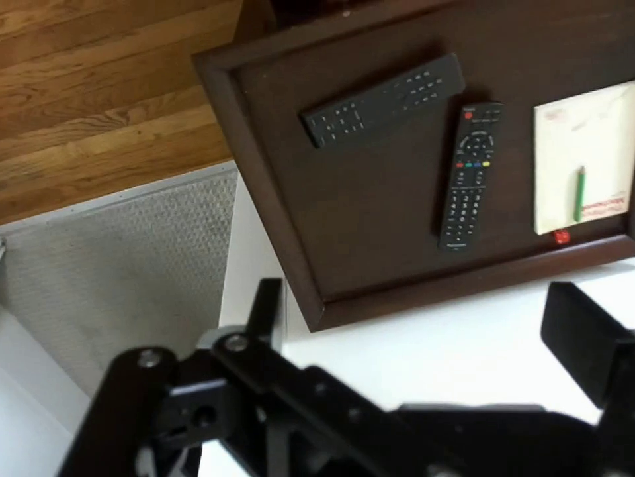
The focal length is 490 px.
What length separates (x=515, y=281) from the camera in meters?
0.707

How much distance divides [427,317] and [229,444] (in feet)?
2.167

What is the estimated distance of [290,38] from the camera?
0.488 meters

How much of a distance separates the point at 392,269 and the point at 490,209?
0.161 m

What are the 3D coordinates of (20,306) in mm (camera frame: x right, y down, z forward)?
(-996, 228, 1633)

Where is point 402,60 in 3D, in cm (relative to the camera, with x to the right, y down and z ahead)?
(9.2, -19.1, 52.3)

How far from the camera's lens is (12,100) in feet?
3.957

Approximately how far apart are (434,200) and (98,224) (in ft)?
3.709

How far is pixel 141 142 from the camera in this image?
1.282 metres

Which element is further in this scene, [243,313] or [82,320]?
[82,320]

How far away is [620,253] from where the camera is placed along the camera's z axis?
67.2 cm

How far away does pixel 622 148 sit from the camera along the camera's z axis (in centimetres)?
59.4

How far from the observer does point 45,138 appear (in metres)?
1.268

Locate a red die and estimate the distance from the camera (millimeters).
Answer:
(561,236), 673 millimeters

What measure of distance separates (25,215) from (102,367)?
27.76 inches

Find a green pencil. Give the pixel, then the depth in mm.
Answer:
(579, 195), 633 mm

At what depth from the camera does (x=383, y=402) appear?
2.140 ft

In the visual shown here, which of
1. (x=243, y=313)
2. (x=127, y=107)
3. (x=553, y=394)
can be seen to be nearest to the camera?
(x=553, y=394)

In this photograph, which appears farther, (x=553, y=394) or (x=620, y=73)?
(x=553, y=394)

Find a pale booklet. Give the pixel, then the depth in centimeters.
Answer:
(558, 146), 59.2 centimeters
